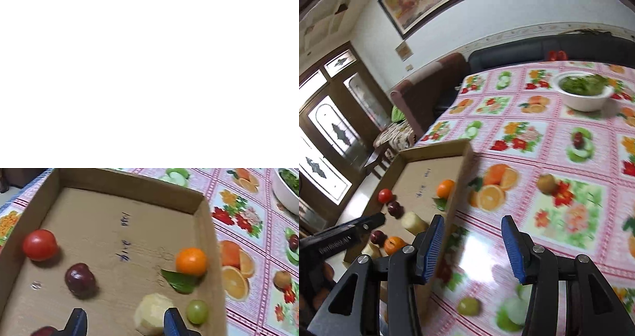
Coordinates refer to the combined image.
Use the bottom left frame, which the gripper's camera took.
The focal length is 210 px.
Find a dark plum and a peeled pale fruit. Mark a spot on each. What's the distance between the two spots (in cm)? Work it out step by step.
Dark plum: at (81, 279), depth ≈ 18.2 cm
Peeled pale fruit: at (152, 313), depth ≈ 16.4 cm
Gap across the image ≈ 6.6 cm
Depth gap = 18.2 - 16.4 = 1.8 cm
Total distance = √(gap across the image² + depth gap²) = √(6.6² + 1.8²) = 6.8 cm
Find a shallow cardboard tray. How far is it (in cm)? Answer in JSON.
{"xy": [128, 186], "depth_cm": 26.9}
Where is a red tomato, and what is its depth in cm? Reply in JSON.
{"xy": [40, 245], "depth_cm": 19.0}
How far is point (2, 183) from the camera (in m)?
1.31
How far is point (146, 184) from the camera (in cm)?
26.2
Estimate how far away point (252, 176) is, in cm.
38.1
